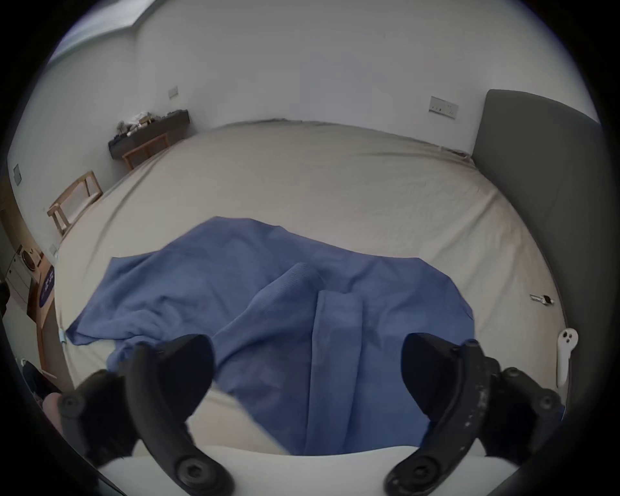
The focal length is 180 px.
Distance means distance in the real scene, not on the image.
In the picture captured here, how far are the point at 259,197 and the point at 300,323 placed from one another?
11.07 inches

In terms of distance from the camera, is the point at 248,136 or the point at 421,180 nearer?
the point at 421,180

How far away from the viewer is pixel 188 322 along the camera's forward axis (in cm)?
17.8

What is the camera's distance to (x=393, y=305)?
188 millimetres

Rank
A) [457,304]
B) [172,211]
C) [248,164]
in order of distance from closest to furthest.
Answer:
[457,304] → [172,211] → [248,164]

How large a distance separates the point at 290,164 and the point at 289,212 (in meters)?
0.237

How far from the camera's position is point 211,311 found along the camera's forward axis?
0.626 ft

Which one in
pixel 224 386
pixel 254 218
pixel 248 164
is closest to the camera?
pixel 224 386

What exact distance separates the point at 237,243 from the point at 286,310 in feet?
0.473

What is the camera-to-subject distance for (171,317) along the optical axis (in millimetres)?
178

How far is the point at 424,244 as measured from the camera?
27.4 centimetres

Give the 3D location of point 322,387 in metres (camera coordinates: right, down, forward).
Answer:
(0.012, 0.137, 0.146)

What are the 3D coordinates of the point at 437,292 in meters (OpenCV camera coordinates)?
(0.163, 0.056, 0.194)

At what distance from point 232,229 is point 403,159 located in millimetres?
613

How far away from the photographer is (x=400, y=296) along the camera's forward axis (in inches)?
7.63

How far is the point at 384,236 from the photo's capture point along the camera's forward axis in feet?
0.939

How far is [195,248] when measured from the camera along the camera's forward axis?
26.1cm

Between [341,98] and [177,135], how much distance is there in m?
1.554

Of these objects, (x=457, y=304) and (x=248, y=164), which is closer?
(x=457, y=304)

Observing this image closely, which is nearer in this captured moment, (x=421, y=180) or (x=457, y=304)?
(x=457, y=304)

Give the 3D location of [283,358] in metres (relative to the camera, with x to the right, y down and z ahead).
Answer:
(-0.029, 0.119, 0.174)

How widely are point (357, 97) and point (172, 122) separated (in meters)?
1.529

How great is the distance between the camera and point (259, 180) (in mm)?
423
